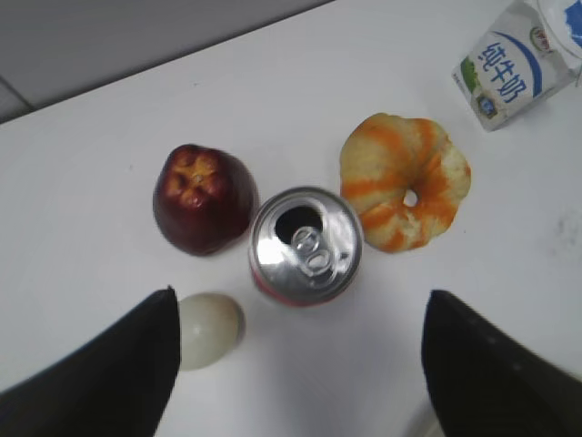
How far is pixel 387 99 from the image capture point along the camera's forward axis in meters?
0.385

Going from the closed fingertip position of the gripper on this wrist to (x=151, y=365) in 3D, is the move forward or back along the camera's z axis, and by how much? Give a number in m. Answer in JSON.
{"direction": "back", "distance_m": 0.021}

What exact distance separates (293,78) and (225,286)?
0.596ft

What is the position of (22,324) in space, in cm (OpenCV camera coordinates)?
(-19.0, 8.3, 31.5)

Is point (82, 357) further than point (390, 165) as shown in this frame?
No

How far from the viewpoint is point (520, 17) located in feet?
0.982

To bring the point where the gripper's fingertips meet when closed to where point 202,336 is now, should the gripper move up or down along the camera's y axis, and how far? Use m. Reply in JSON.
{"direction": "down", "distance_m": 0.048}

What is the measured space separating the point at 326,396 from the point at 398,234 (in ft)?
0.421

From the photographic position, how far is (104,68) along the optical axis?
35.3cm

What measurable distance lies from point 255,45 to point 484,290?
27.5 centimetres

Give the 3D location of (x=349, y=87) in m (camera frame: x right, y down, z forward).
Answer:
(0.048, -0.101, 0.384)

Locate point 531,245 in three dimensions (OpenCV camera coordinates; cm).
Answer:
(19.4, 3.2, 36.8)

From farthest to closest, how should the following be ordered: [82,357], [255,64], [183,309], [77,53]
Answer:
[255,64]
[77,53]
[183,309]
[82,357]

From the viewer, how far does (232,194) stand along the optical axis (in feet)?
0.927

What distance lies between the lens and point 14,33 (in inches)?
11.42

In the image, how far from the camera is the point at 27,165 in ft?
1.117

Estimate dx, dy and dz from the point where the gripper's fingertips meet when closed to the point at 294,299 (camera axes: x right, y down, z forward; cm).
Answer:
(-0.2, 0.8, 7.3)

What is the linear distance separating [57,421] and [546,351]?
376mm

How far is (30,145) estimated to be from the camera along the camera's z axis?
0.344 metres

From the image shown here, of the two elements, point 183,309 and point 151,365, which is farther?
point 183,309

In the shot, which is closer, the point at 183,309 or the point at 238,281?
the point at 183,309

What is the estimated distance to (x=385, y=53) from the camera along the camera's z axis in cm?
39.4

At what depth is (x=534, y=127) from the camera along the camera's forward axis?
0.393 meters

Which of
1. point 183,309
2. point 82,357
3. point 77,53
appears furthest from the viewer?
point 77,53

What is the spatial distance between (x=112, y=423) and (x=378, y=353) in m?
0.281

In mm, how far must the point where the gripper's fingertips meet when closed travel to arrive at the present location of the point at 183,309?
185

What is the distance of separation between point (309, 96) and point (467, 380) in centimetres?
31.3
